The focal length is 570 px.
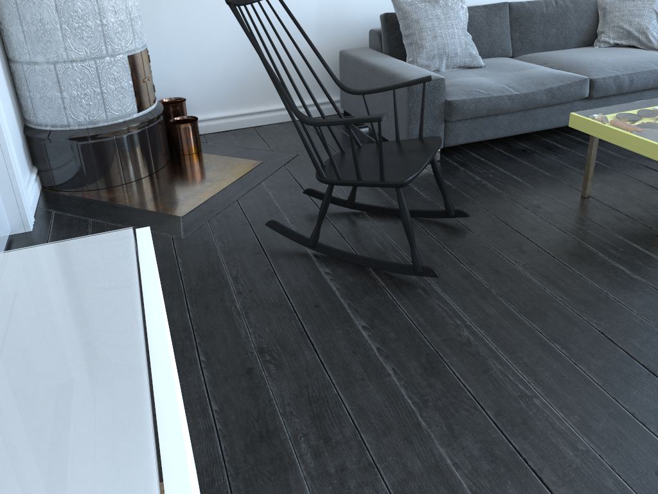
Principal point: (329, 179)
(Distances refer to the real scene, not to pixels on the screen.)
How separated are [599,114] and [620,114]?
0.35 m

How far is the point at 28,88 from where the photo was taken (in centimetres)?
285

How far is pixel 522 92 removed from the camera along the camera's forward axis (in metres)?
3.18

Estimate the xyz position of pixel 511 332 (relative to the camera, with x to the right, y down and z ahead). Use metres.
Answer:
(0.58, 0.49, 1.81)

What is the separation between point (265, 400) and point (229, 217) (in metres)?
1.19

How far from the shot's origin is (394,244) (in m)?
2.36

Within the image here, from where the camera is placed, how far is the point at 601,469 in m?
1.35

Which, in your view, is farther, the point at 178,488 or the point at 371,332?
the point at 371,332

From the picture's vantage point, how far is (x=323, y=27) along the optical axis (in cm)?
385

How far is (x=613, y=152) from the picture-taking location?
10.5ft

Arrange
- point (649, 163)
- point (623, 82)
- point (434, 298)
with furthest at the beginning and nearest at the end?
point (623, 82) > point (649, 163) > point (434, 298)

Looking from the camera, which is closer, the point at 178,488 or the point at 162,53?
the point at 178,488

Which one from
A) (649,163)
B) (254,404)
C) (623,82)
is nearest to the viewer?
(254,404)

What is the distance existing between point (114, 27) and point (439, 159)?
185 centimetres

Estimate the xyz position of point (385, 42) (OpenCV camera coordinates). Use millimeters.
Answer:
(362, -880, 3648)

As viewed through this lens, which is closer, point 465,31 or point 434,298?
point 434,298

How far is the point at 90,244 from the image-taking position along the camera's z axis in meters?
9.62

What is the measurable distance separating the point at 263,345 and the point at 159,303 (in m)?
1.08

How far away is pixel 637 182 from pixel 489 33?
1492 mm

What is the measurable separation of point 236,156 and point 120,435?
704 centimetres

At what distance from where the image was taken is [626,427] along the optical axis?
1.46 meters

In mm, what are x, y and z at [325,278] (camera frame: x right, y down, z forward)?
(-13, 375, 2152)

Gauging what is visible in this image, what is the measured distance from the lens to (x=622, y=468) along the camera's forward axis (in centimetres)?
135
